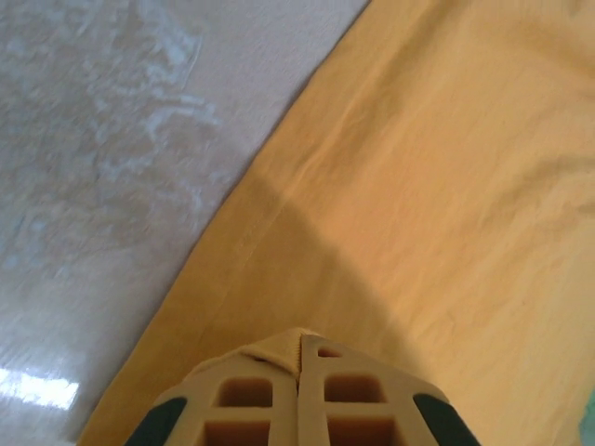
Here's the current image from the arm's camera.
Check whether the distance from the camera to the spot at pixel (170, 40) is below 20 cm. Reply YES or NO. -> YES
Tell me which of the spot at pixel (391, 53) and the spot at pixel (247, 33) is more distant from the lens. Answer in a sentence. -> Out of the spot at pixel (391, 53) and the spot at pixel (247, 33), the one further from the camera is the spot at pixel (391, 53).
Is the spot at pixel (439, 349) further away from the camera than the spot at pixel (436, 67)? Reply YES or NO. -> YES
